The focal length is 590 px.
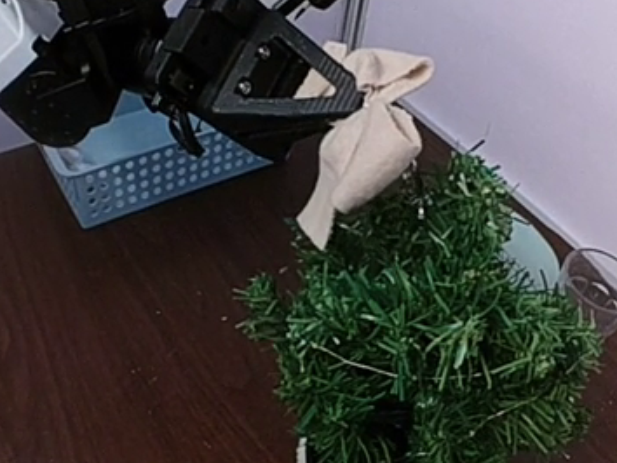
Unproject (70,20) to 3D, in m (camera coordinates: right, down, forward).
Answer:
(-0.149, -0.132, 0.334)

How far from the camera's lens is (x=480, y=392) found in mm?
246

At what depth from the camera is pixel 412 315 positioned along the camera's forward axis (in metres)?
0.248

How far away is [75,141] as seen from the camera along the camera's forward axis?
382 millimetres

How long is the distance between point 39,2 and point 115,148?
0.369m

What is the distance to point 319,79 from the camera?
0.288 m

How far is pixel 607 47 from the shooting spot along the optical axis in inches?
23.00

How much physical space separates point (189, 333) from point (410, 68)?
34.2 centimetres

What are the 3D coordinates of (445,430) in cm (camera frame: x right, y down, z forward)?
(5.9, 8.7, 24.3)

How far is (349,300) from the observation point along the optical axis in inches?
10.50

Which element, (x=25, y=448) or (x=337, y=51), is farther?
(x=25, y=448)

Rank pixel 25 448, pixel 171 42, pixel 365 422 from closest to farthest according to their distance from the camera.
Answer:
pixel 365 422
pixel 171 42
pixel 25 448

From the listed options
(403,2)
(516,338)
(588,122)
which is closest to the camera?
(516,338)

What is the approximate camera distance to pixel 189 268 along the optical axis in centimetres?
57.7

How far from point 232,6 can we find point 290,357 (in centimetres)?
17.7

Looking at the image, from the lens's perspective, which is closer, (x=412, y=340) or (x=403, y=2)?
(x=412, y=340)

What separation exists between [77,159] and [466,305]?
0.564 meters

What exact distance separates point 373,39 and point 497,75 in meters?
0.260

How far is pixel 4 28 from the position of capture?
1.076 feet

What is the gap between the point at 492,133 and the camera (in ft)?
2.534

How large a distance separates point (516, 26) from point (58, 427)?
67.0 cm

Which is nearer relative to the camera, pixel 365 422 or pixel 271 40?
pixel 365 422

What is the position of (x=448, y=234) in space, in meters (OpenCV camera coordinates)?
(0.063, 0.001, 0.263)
